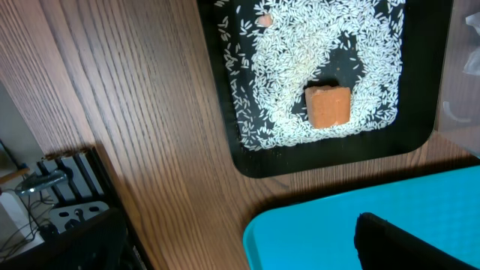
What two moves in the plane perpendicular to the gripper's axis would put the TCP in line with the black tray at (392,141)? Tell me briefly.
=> Move the gripper 16.5 cm right and 4.8 cm down.
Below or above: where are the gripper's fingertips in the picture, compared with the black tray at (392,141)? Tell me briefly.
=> In the picture, the gripper's fingertips are below the black tray at (392,141).
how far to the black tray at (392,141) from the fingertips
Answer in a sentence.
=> The straight-line distance between the gripper tips and the black tray at (392,141) is 23.6 cm.
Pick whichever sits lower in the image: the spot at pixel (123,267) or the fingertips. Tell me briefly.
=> The spot at pixel (123,267) is lower in the image.
